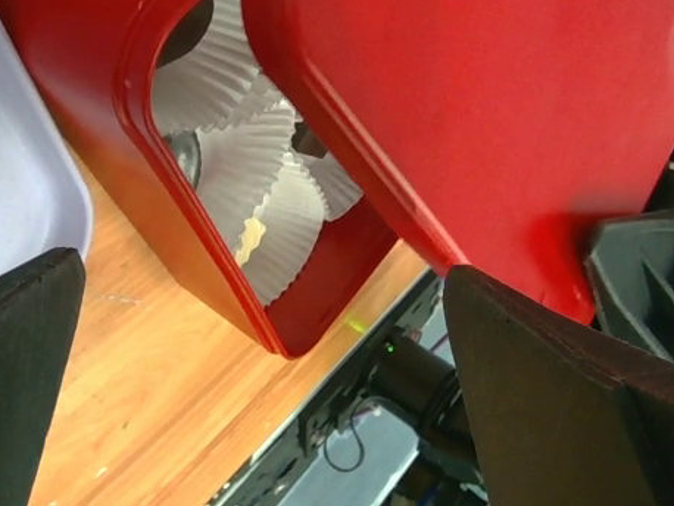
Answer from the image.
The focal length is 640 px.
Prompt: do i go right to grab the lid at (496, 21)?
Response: yes

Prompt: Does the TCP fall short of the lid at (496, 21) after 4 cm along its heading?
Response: yes

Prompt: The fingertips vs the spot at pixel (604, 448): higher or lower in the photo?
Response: higher

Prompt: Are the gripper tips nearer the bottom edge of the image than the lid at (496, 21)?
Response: yes

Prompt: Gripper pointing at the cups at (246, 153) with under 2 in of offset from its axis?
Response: yes

